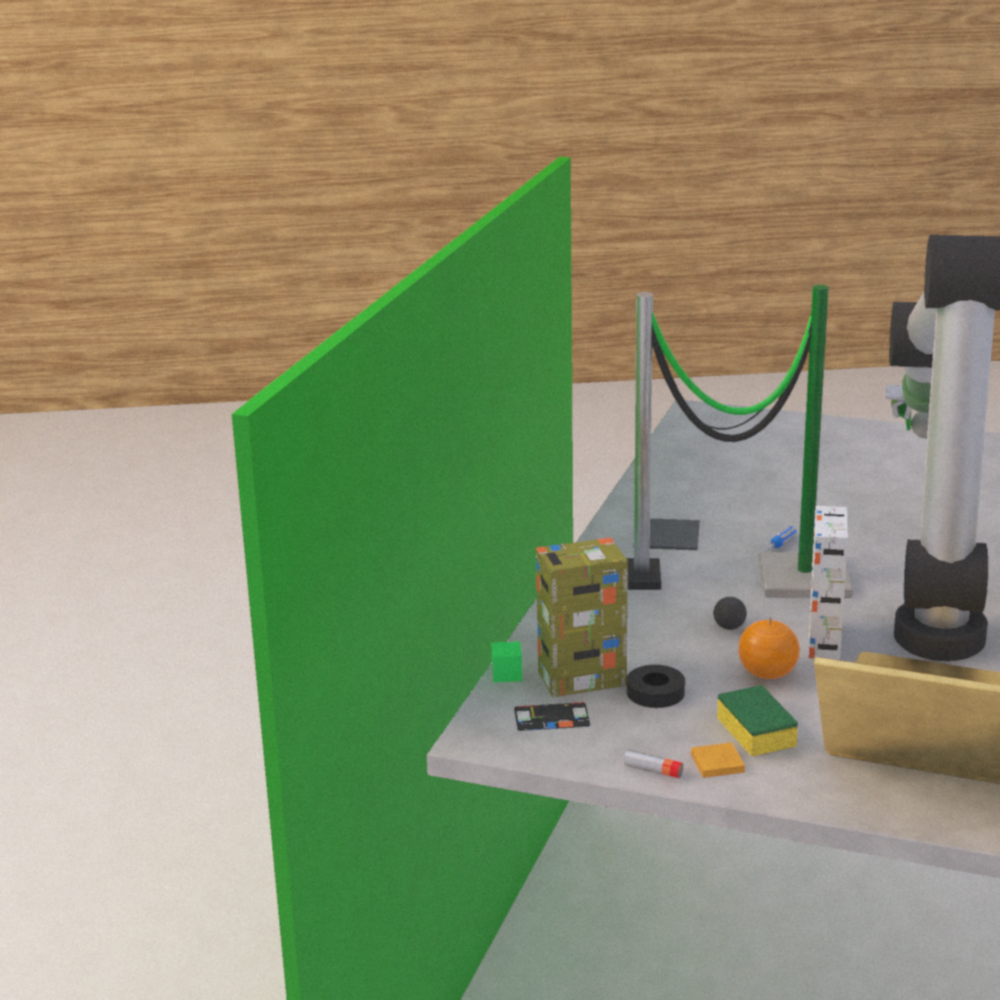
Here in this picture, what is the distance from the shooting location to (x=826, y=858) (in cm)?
319.8

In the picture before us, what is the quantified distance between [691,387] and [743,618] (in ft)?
0.993

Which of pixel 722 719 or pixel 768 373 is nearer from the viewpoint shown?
pixel 722 719

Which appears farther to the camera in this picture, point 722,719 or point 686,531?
point 686,531

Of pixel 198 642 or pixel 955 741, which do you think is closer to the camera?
pixel 955 741

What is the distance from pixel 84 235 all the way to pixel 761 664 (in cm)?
342.7

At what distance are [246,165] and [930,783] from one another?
3.519 metres

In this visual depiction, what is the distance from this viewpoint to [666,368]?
2265mm

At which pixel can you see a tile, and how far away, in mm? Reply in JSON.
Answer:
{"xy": [717, 760], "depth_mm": 1977}

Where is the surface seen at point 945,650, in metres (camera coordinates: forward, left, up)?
(2.171, -0.546, -0.184)

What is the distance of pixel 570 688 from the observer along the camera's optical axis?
2.126 m

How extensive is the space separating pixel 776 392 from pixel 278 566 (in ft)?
2.266

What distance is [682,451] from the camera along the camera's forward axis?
2.788 m

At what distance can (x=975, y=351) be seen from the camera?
81.75 inches

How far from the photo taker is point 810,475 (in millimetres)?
2311

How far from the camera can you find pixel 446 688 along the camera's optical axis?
2.625 metres

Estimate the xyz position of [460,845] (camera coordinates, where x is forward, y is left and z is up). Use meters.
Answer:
(2.779, 0.062, -0.542)

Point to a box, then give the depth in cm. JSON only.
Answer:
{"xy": [828, 582], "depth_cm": 214.7}

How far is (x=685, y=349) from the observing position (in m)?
5.358
